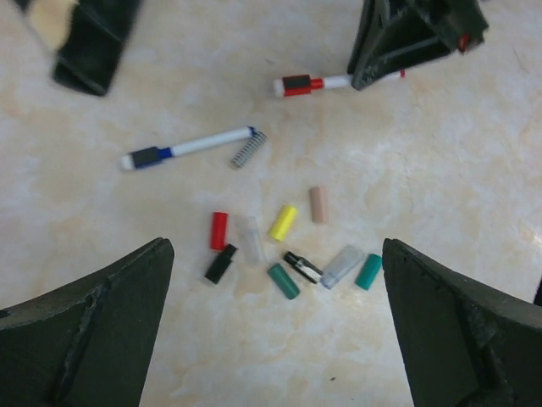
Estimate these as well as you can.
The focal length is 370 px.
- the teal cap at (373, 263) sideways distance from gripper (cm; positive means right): 8
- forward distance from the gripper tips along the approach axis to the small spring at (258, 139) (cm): 16
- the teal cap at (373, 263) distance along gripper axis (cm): 8
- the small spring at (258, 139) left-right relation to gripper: left
